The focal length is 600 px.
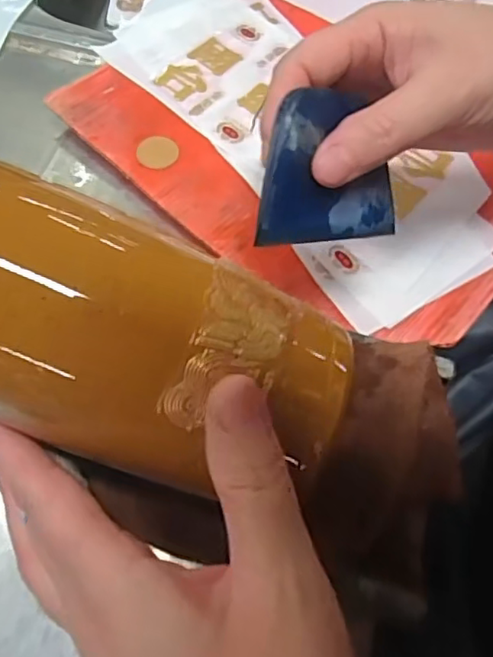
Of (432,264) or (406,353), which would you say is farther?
(432,264)

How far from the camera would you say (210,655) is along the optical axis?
176mm

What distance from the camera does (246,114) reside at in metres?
0.36

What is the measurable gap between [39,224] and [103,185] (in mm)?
165

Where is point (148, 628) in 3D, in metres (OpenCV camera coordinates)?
(-0.027, 0.076, 0.182)

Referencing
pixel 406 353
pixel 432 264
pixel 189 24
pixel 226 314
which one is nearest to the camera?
pixel 226 314

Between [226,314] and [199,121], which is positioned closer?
[226,314]

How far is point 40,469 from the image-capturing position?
21.1cm

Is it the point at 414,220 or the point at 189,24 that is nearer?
the point at 414,220

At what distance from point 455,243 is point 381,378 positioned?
0.11 metres

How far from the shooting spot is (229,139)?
1.161 ft

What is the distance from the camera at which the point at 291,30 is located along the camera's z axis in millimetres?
395

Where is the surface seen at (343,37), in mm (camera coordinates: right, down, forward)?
(39, -116, 223)

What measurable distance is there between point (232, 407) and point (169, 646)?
6.1 cm

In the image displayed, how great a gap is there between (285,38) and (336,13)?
0.06 m

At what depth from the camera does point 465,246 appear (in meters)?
0.34

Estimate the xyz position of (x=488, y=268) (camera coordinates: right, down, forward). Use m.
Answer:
(0.127, -0.036, 0.333)

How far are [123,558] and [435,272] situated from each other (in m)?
0.22

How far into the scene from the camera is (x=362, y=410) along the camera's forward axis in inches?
10.43

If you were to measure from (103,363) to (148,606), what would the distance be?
69 millimetres

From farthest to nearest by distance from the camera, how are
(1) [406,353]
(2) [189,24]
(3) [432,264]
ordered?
(2) [189,24], (3) [432,264], (1) [406,353]

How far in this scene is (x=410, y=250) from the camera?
334mm

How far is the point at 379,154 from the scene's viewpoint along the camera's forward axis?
0.21m
